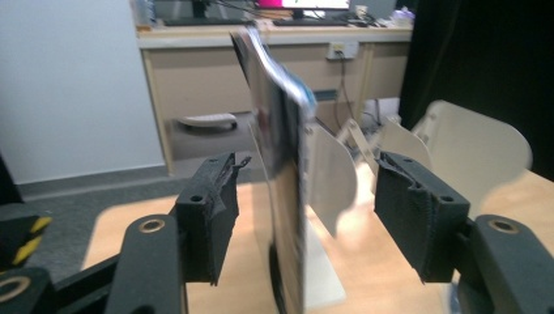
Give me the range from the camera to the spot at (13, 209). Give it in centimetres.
135.4 centimetres.
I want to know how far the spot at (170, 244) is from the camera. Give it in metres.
0.061 metres.
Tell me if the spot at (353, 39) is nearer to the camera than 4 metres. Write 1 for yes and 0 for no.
1
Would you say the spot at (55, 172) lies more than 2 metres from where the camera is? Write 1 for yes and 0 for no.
0
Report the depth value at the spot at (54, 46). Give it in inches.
45.9 inches.
